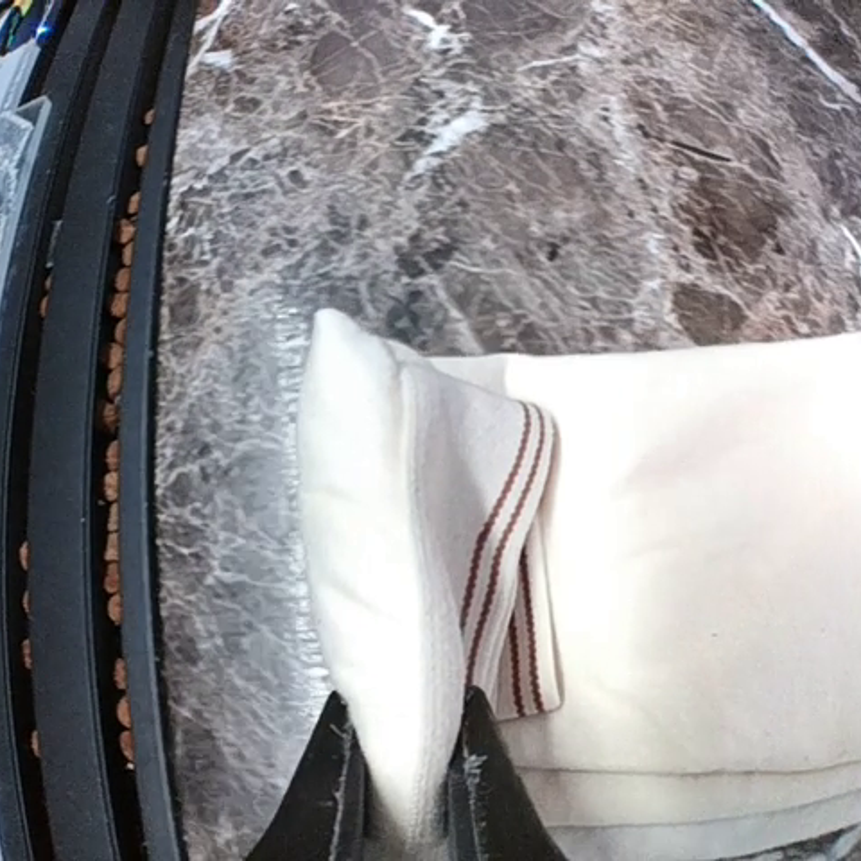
The vertical component of the white cloth @ column 763, row 551's offset from the gripper axis, in the wrist image, is 21mm up.
The forward offset of the white cloth @ column 763, row 551 from the gripper's fingertips along the gripper's pointing direction is 22mm.
In the photo, the white cloth @ column 763, row 551 is found to the right of the gripper.
